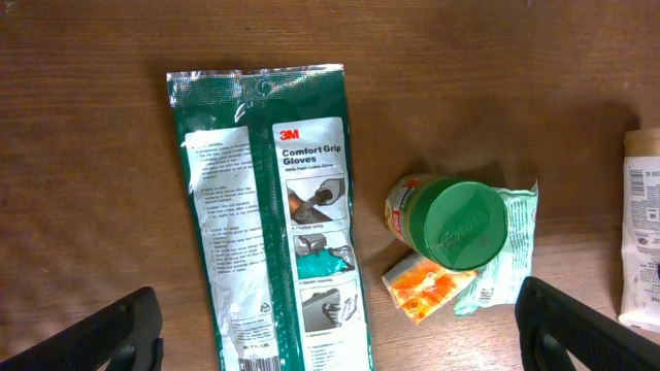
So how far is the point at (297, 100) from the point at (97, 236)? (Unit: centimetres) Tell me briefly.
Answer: Measured point to point, the point at (297, 100) and the point at (97, 236) are 19.8 centimetres apart.
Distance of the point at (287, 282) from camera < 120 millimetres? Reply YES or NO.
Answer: NO
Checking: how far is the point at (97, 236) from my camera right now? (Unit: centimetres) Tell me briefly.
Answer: The range from the camera to the point at (97, 236) is 27.0 centimetres.
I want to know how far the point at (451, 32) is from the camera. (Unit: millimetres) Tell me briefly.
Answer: The z-distance from the camera to the point at (451, 32) is 308 millimetres.
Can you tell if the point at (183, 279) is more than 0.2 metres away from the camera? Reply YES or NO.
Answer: YES
